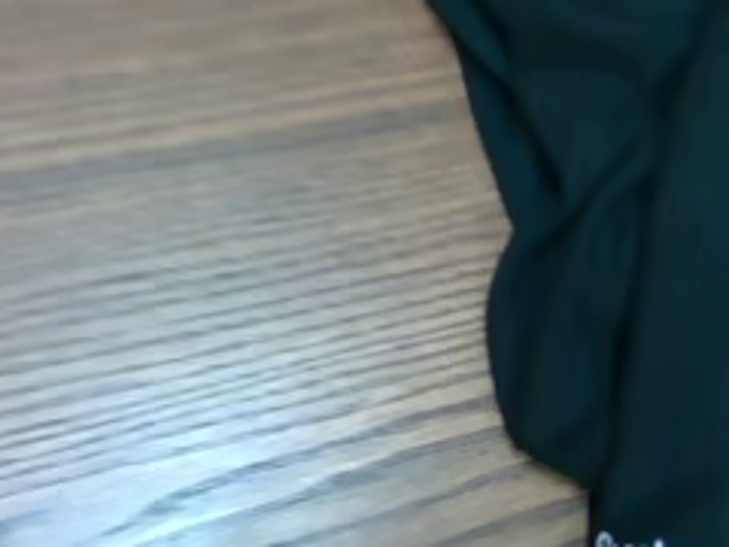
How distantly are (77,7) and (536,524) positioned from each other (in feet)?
0.623

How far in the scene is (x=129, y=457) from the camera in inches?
9.72

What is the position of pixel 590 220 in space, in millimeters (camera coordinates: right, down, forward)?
(59, -14, 254)

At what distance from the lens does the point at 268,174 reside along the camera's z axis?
0.272 metres

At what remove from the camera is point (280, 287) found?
26.3cm

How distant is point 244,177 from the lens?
0.890 ft

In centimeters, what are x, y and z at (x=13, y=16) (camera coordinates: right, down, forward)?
(-9.8, -7.2, 28.1)

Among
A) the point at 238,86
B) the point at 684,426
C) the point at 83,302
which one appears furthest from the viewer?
the point at 238,86

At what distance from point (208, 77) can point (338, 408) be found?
0.330 ft

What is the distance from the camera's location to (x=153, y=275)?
26.1 centimetres

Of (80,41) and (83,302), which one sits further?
(80,41)

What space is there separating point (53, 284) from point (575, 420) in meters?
0.138

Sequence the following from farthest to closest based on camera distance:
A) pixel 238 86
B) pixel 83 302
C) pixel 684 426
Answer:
1. pixel 238 86
2. pixel 83 302
3. pixel 684 426

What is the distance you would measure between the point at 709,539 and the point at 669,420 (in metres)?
0.028

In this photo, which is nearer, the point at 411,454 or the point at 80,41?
the point at 411,454

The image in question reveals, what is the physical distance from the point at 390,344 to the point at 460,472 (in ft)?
0.122

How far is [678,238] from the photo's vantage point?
0.797ft

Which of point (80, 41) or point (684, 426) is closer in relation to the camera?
point (684, 426)

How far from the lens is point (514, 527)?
24.8cm

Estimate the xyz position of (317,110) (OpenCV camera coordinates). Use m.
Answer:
(-0.013, -0.046, 0.279)

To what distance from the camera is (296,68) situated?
0.283 meters

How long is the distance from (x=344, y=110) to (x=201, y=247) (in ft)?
0.184

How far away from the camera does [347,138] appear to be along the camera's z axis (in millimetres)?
277
